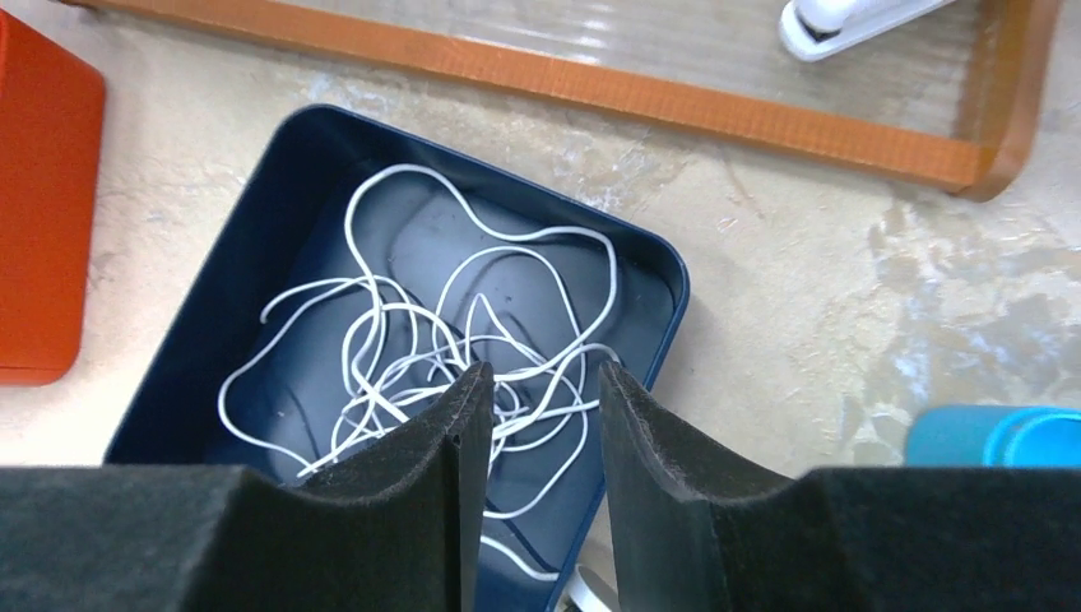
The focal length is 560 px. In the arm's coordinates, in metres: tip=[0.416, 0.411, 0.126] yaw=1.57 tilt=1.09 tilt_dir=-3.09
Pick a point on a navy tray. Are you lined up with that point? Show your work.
Navy tray: at (279, 249)
Where the gripper would land if it went straight down: (569, 393)
Error right in the image ≈ -0.135 m
Error up in the image ≈ 0.067 m
Image right, in the arm's axes = (cos(yaw), sin(yaw)) = (cos(1.57), sin(1.57)) = (0.001, 1.000)
Image up, in the arm's axes = (-sin(yaw), cos(yaw)) = (-1.000, 0.001)
Move = error right × image right + error up × image up = -0.135 × (0.001, 1.000) + 0.067 × (-1.000, 0.001) = (-0.067, -0.135) m
New position = tip + move = (0.416, 0.411) + (-0.067, -0.135) = (0.349, 0.276) m
Length of the move = √((-0.067)² + (-0.135)²) = 0.151 m
Lined up (within 0.02 m)? 0.151 ≥ 0.02, so no
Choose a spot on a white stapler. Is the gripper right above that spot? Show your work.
White stapler: at (827, 26)
Where the gripper would land if it went straight down: (569, 393)
Error right in the image ≈ 0.111 m
Error up in the image ≈ 0.148 m
Image right, in the arm's axes = (cos(yaw), sin(yaw)) = (cos(1.57), sin(1.57)) = (0.001, 1.000)
Image up, in the arm's axes = (-sin(yaw), cos(yaw)) = (-1.000, 0.001)
Move = error right × image right + error up × image up = 0.111 × (0.001, 1.000) + 0.148 × (-1.000, 0.001) = (-0.148, 0.111) m
New position = tip + move = (0.416, 0.411) + (-0.148, 0.111) = (0.268, 0.522) m
Length of the move = √((-0.148)² + 0.111²) = 0.185 m
Lined up (within 0.02 m)? 0.185 ≥ 0.02, so no
